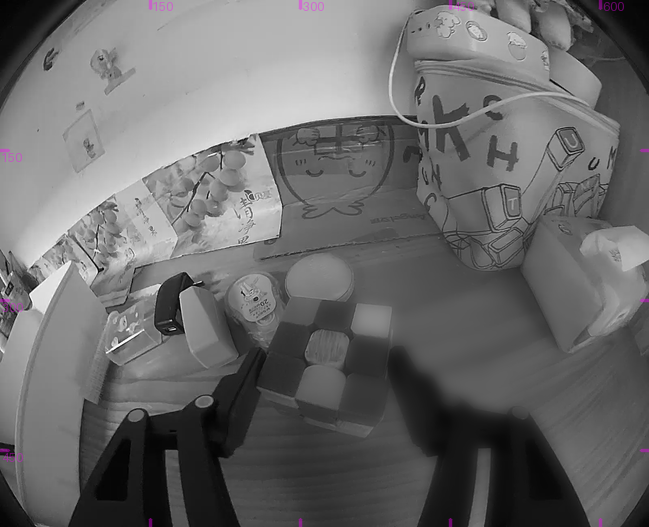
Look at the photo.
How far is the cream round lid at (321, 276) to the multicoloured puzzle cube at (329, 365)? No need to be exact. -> about 100 mm
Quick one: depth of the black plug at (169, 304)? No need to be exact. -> about 190 mm
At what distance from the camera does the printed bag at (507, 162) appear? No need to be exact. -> about 116 mm
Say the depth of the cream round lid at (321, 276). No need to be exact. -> about 191 mm
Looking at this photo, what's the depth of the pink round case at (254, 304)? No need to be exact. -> about 183 mm
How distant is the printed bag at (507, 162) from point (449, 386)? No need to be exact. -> about 150 mm
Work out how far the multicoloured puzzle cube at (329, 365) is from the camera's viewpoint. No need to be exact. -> about 101 mm
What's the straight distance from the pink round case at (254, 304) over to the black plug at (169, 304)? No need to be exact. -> about 85 mm
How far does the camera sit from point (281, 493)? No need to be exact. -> about 108 mm
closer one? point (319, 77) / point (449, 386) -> point (449, 386)
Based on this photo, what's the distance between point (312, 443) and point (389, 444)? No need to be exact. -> about 46 mm
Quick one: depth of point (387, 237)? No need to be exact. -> about 230 mm
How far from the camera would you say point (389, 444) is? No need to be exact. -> about 121 mm
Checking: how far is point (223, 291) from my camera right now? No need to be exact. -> about 222 mm
